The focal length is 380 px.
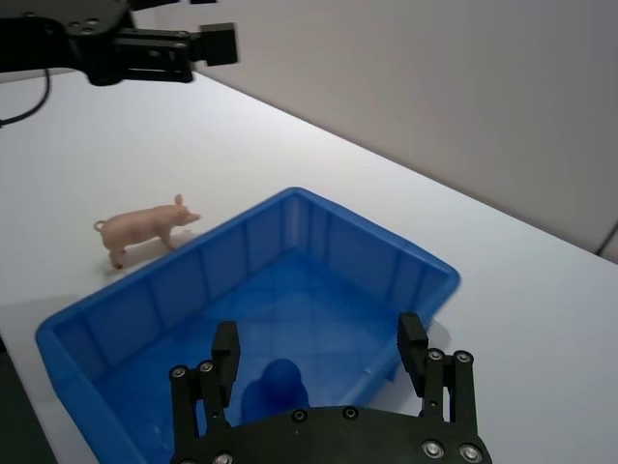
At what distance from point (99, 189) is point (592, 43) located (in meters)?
0.557

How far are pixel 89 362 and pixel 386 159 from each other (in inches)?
17.75

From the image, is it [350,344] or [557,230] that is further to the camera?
[557,230]

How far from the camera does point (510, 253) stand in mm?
421

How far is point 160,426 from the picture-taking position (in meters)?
0.254

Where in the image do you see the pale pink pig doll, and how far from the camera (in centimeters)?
[144,228], 36.0 centimeters

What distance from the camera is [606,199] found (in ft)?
1.334

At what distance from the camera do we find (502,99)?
0.438 meters

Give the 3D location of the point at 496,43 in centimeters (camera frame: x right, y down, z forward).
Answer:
(20.7, -20.9, 41.8)

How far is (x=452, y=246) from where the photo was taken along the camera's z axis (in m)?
0.426

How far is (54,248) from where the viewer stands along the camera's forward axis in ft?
1.268

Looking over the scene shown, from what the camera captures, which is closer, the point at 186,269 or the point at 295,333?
the point at 186,269

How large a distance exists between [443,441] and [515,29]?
44.2 cm

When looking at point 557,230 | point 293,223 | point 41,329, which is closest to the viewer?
point 41,329

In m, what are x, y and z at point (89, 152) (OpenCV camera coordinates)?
(-0.315, -0.115, 0.541)

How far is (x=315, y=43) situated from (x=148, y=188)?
33.7 centimetres

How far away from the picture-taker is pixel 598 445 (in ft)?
0.874

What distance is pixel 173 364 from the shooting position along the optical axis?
0.947 feet
